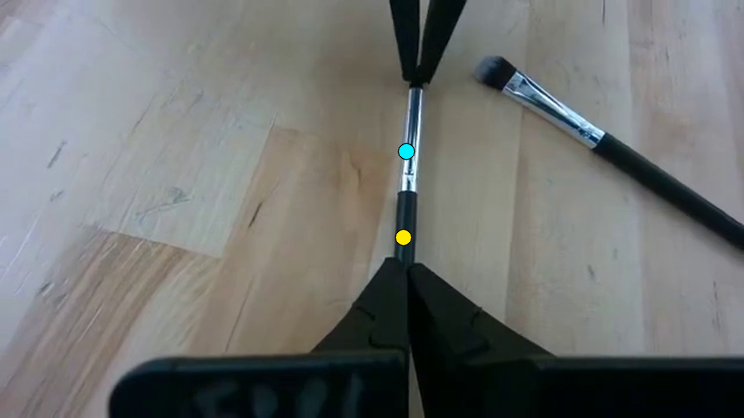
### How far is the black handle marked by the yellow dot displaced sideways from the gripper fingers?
About 0.2 cm to the left.

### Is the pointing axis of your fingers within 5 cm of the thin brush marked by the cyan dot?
Yes

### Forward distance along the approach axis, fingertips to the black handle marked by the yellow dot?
Estimated 0.6 cm.

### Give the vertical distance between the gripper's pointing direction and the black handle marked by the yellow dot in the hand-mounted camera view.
Just 1.0 cm up.

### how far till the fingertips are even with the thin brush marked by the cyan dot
2.8 cm.

